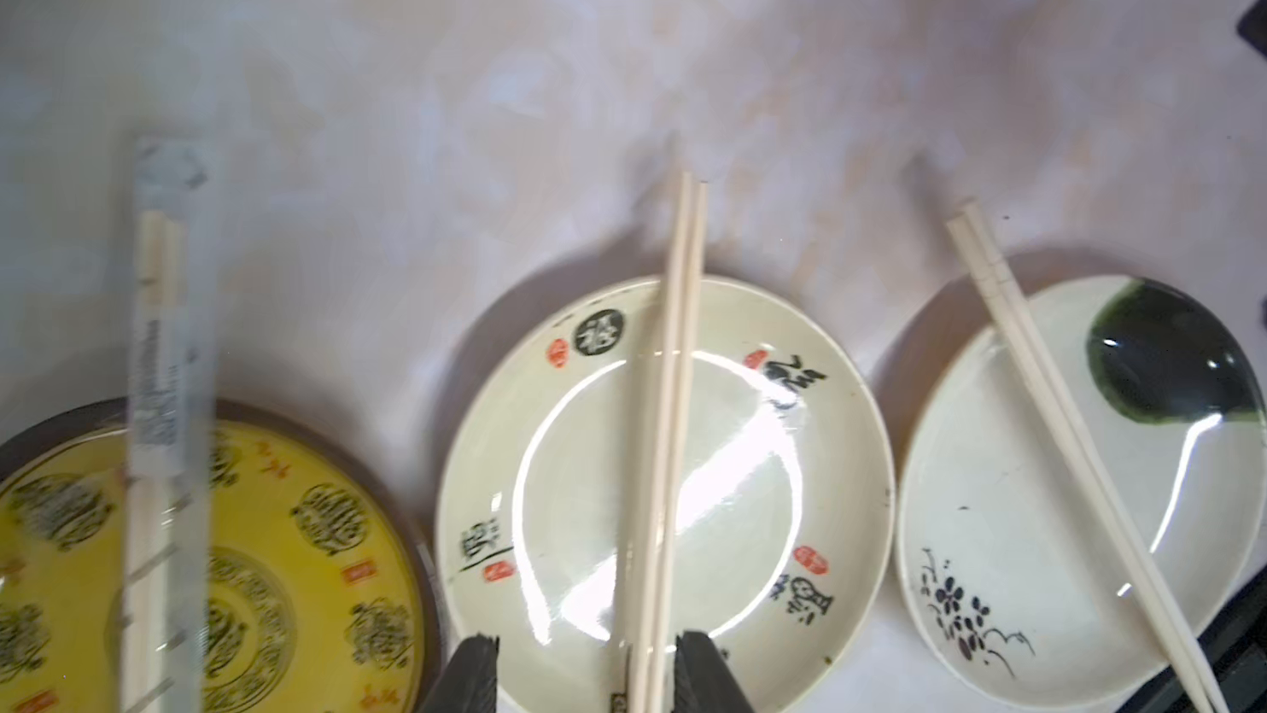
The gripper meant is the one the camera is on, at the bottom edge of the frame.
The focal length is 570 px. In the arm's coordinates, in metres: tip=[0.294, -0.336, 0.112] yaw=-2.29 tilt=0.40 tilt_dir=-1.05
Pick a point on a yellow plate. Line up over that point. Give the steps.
Yellow plate: pixel (337, 620)
Spot straight below the gripper: (539, 480)
Offset right in the image ≈ -0.067 m
Offset up in the image ≈ -0.042 m
Image right, in the arm's axes = (cos(yaw), sin(yaw)) = (cos(-2.29), sin(-2.29)) = (-0.659, -0.752)
Image up, in the arm's axes = (-sin(yaw), cos(yaw)) = (0.752, -0.659)
Move = offset right × image right + offset up × image up = -0.067 × (-0.659, -0.752) + (-0.042) × (0.752, -0.659) = (0.013, 0.078) m
Goal = tip + move = (0.294, -0.336) + (0.013, 0.078) = (0.307, -0.258) m
Length of the move = √(0.013² + 0.078²) = 0.079 m
Already lined up (within 0.02 m)? 0.079 ≥ 0.02, so no
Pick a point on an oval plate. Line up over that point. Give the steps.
Oval plate: pixel (1028, 548)
Spot straight below the gripper: (539, 480)
Offset right in the image ≈ 0.188 m
Offset up in the image ≈ -0.036 m
Image right, in the arm's axes = (cos(yaw), sin(yaw)) = (cos(-2.29), sin(-2.29)) = (-0.659, -0.752)
Image up, in the arm's axes = (-sin(yaw), cos(yaw)) = (0.752, -0.659)
Move = offset right × image right + offset up × image up = 0.188 × (-0.659, -0.752) + (-0.036) × (0.752, -0.659) = (-0.151, -0.118) m
Goal = tip + move = (0.294, -0.336) + (-0.151, -0.118) = (0.143, -0.454) m
Length of the move = √((-0.151)² + (-0.118)²) = 0.192 m
Already lined up (within 0.02 m)? 0.192 ≥ 0.02, so no
